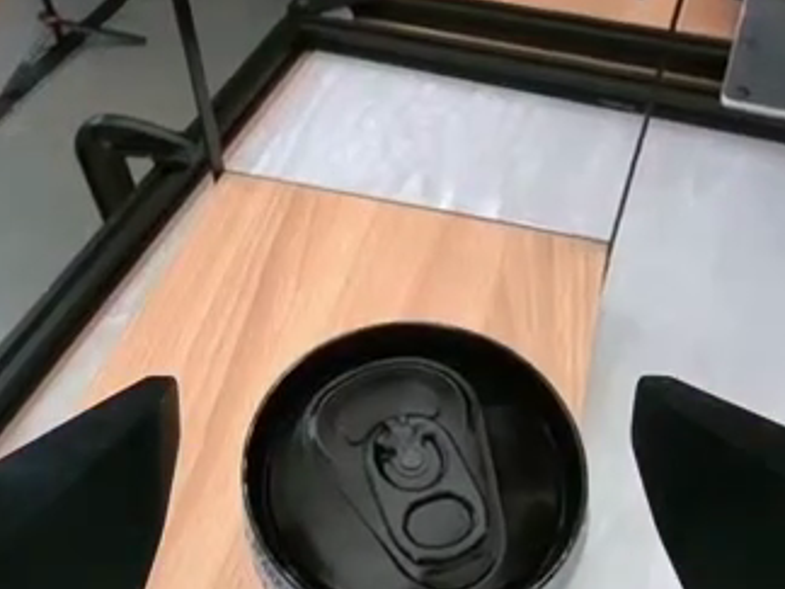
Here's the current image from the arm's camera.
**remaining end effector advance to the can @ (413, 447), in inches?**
0.5

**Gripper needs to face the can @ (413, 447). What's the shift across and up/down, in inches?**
0.1 to the right, then 0.5 down

